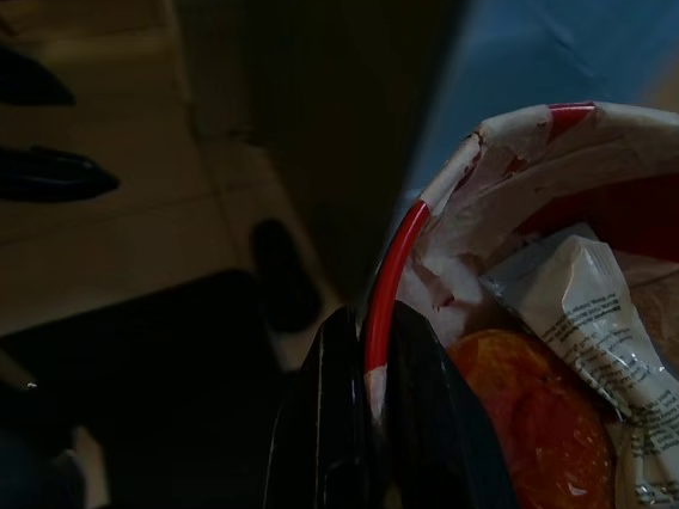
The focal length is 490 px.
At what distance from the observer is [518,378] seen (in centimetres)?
12.6

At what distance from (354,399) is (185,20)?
89.2 centimetres

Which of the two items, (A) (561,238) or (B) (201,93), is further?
(B) (201,93)

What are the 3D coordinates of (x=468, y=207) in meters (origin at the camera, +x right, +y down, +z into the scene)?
(0.030, -0.011, 0.115)

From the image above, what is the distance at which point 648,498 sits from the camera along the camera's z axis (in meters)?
0.119

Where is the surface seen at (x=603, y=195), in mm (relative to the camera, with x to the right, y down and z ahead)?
(72, -16, 133)

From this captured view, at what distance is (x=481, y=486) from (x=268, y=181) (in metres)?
0.925

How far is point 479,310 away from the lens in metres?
0.141

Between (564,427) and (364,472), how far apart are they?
3.18 inches

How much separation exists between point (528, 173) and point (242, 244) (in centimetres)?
79.9

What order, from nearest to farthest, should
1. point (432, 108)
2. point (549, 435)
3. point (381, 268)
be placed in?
1. point (381, 268)
2. point (549, 435)
3. point (432, 108)

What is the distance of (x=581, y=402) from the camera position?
0.126m

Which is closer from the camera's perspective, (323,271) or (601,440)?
(601,440)

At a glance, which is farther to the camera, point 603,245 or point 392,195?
point 392,195

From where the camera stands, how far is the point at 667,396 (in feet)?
0.395

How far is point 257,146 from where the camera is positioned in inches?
39.39

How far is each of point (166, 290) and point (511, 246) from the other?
2.533ft

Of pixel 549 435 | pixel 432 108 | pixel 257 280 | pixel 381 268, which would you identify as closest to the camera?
pixel 381 268

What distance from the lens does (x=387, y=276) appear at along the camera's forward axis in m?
0.083

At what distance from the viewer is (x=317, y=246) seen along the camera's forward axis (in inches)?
33.54

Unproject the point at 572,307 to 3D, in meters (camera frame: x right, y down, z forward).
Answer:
(0.058, 0.013, 0.122)

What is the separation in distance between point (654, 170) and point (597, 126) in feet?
0.097

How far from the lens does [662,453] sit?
4.70 inches
